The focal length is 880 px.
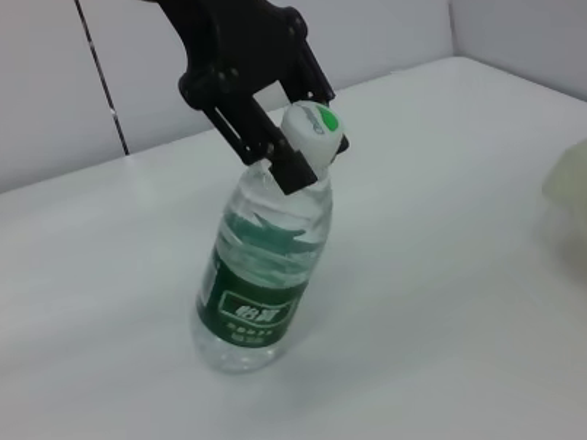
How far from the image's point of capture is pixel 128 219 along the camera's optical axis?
0.801 m

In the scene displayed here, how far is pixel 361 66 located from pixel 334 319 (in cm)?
49.6

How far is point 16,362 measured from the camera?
24.24 inches

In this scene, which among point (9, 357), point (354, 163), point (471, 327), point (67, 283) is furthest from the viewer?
point (354, 163)

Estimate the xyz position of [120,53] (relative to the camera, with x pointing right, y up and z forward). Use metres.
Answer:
(-0.179, 0.172, 0.925)

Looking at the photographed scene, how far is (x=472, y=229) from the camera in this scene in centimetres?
65.3

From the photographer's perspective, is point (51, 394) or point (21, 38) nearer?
point (51, 394)

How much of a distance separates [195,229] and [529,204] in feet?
0.908

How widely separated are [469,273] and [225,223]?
197 millimetres

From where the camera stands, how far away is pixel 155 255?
72.2cm

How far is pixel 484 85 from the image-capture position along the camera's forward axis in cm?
92.3

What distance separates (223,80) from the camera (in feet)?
1.411

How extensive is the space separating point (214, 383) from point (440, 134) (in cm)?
38.7

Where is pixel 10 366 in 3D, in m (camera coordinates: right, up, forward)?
(-0.194, -0.101, 0.613)

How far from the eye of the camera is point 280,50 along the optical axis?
1.462 ft

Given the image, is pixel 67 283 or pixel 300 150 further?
pixel 67 283

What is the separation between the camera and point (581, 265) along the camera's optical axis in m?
0.577

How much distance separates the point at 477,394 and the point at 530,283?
0.117 metres

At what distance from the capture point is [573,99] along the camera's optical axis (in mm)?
840

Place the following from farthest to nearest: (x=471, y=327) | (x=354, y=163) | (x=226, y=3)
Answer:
(x=354, y=163), (x=471, y=327), (x=226, y=3)

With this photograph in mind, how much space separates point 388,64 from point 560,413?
632 mm

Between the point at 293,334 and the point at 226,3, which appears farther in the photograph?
the point at 293,334

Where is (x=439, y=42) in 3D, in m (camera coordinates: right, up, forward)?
(0.170, 0.206, 1.029)
